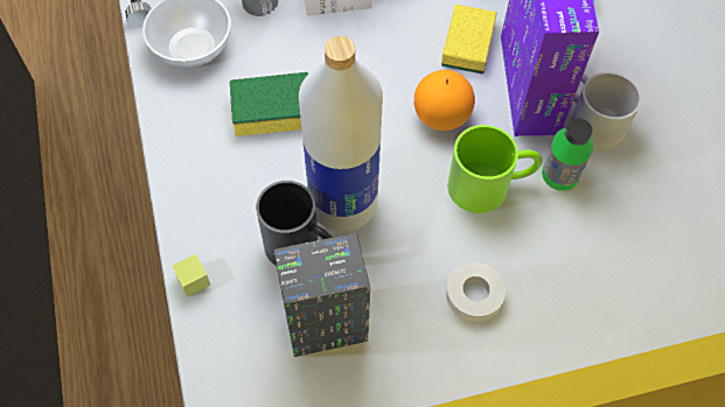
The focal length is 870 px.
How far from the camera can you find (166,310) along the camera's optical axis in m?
1.754

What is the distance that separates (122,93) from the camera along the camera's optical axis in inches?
78.94

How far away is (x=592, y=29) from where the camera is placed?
97.0cm

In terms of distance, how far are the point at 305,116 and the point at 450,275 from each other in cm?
28.1

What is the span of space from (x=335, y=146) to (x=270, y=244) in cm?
16.9

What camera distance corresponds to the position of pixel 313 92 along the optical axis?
0.875 m

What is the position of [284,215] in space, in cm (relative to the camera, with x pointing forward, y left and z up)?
(107.4, 9.7, -1.4)

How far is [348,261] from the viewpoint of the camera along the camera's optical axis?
2.912 ft

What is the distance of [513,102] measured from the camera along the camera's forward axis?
1.158m

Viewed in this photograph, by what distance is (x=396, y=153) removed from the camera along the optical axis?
1143mm

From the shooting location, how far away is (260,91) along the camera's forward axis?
114.4cm

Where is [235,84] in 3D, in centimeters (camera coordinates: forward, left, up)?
(114.9, 17.0, 15.9)

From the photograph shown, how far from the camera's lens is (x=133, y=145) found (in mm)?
1939

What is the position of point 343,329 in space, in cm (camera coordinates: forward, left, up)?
(96.6, 2.1, -14.0)
